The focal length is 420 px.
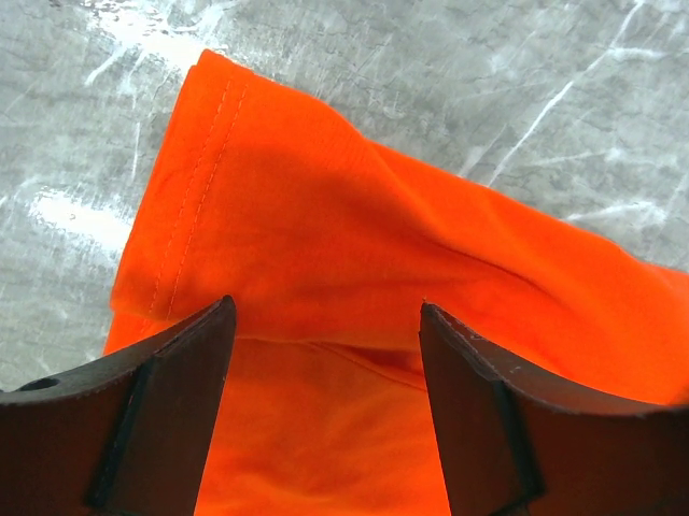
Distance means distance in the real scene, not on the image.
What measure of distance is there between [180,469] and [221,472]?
94mm

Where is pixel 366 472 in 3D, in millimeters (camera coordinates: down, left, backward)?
(104, -12, -205)

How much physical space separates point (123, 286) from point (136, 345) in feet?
0.183

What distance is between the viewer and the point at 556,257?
0.610 ft

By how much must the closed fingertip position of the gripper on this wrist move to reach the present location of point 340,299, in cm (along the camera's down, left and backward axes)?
(-0.2, -0.5, -1.9)

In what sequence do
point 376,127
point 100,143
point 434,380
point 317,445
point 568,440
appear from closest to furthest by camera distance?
point 568,440 → point 434,380 → point 100,143 → point 376,127 → point 317,445

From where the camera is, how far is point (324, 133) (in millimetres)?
149

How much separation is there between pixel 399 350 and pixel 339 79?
4.58 inches

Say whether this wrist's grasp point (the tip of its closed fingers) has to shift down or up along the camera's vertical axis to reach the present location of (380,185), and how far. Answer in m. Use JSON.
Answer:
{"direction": "up", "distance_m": 0.046}

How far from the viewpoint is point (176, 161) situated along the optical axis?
0.472ft

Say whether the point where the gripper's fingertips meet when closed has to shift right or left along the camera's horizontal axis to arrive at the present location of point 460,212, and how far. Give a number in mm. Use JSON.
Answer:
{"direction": "right", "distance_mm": 54}

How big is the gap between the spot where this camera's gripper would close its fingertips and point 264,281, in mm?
27

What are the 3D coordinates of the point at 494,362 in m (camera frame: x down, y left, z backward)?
(0.022, -0.033, -0.090)

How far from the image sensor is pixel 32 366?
0.528 ft

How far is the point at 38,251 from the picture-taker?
0.151m

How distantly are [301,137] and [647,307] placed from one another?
18.7 cm

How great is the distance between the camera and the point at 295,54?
0.502ft

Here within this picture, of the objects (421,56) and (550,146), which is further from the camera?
(550,146)

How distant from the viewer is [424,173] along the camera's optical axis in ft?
0.556

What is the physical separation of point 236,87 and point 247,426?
139 mm

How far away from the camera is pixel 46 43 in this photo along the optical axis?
13.5 centimetres

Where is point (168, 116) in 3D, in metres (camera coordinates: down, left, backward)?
(-0.051, 0.062, -0.149)

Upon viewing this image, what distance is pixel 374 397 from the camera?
192mm

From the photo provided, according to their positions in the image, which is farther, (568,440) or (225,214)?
(225,214)

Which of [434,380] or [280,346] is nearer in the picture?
[434,380]

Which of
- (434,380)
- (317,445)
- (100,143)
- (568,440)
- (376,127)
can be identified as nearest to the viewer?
(568,440)

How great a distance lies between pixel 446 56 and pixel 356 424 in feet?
0.537
